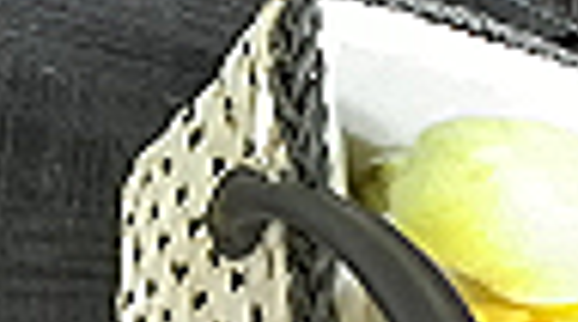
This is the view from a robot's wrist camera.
how far away is the point at (51, 45) from the camera in this shot
Answer in cm.
About 62.0 centimeters.
Give me the depth of the point at (27, 173). Answer in cm.
Maybe 58.5 centimeters.
If you measured straight from the point at (27, 173) to the point at (51, 45) with a ruler, what would you get (cm)?
That's roughly 14.2 centimeters.
How far away from the viewer does the point at (106, 258) sit (cm)?
60.5 centimeters from the camera.
From this vantage point, how far off is the point at (161, 33) (cm)?
Close to 68.4 centimeters.
Report the depth value at the point at (57, 148). Answer in cm.
About 60.3 centimeters from the camera.
Is the camera more than 30 centimeters away from the point at (57, 179)? (Y/N)
Y
